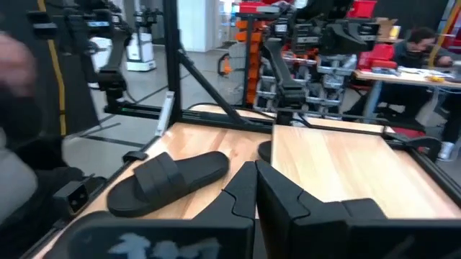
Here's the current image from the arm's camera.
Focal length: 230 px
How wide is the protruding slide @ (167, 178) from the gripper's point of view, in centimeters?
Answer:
Just about 9.3cm.
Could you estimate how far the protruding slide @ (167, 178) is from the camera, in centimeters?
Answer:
About 42.9cm from the camera.
